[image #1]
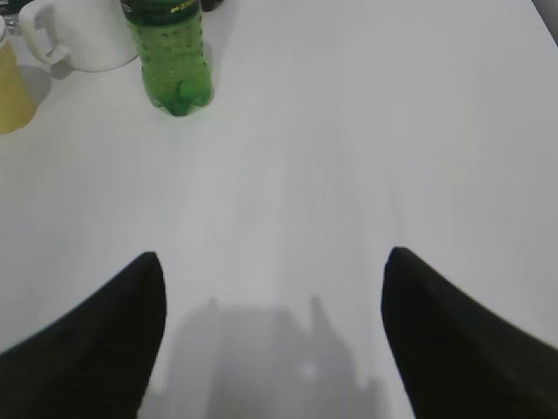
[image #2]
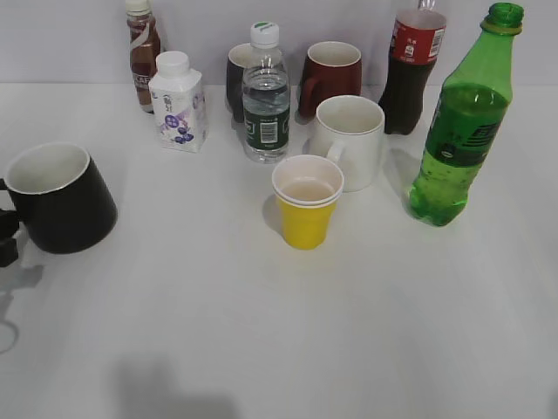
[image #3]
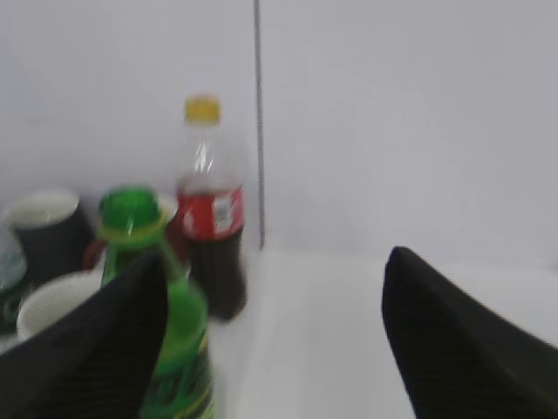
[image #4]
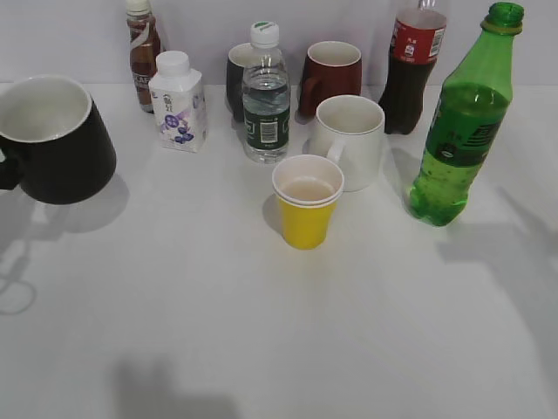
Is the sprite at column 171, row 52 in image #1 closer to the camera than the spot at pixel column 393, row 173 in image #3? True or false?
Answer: true
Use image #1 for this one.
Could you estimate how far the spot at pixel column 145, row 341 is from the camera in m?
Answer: 0.105 m
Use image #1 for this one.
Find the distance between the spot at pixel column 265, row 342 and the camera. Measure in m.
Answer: 0.243 m
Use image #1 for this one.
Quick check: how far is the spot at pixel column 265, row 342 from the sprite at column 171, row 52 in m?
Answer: 0.202 m
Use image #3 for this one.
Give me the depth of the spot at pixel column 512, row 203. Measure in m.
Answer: 0.522 m
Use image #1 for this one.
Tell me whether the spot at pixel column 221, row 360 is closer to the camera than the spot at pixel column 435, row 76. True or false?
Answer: true
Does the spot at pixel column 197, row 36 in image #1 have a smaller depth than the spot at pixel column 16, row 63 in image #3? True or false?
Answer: true
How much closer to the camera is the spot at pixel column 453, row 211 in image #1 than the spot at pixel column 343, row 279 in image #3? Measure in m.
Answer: 0.234 m
